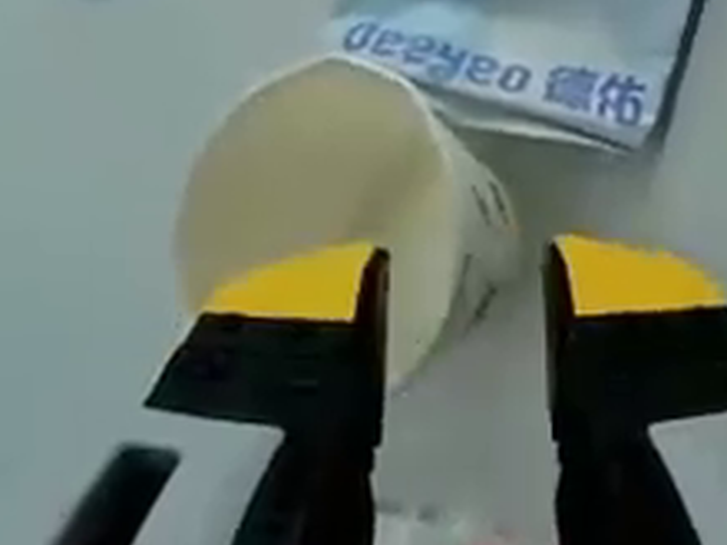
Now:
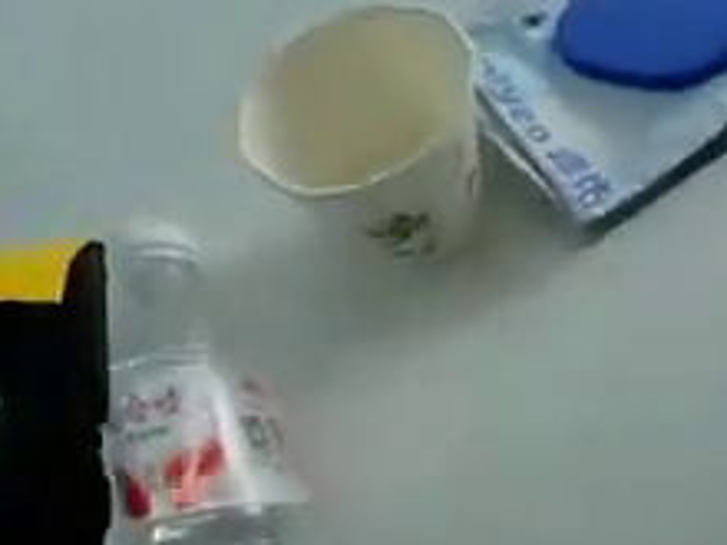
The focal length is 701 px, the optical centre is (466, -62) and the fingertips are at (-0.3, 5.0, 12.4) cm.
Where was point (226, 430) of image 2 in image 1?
out of view
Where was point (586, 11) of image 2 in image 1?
out of view
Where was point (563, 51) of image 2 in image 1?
out of view
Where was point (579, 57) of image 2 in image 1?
out of view
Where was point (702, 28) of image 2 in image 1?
out of view
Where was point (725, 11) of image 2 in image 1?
out of view
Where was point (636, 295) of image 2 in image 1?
out of view
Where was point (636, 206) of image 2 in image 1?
[676, 85]
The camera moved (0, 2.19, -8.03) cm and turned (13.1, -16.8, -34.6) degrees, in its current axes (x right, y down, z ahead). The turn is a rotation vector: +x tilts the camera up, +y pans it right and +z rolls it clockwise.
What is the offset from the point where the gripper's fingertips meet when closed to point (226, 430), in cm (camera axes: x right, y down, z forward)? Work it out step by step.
In image 1: out of view, so can't triangulate
Depth by eye ≈ 15.2 cm
Right of the camera ≈ -6.7 cm
Down from the camera ≈ 13.8 cm
From the fingertips = (right, down, depth) - fingertips = (-6.7, 13.8, 15.2) - (-0.3, 5.0, 12.4) = (-6.4, 8.8, 2.8) cm
Would closing now pinch that exact spot? no
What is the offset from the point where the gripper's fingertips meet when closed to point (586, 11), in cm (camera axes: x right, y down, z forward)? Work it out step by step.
In image 1: out of view, so can't triangulate
Depth by eye ≈ 29.4 cm
Right of the camera = (x - centre x) * depth / focal length = (586 - 466) * 29.4 / 701 = 5.0 cm
Down from the camera = (y - centre y) * depth / focal length = (11 - (-62)) * 29.4 / 701 = 3.1 cm
From the fingertips = (right, down, depth) - fingertips = (5.0, 3.1, 29.4) - (-0.3, 5.0, 12.4) = (5.3, -1.9, 17.0) cm
Would closing now pinch that exact spot? no
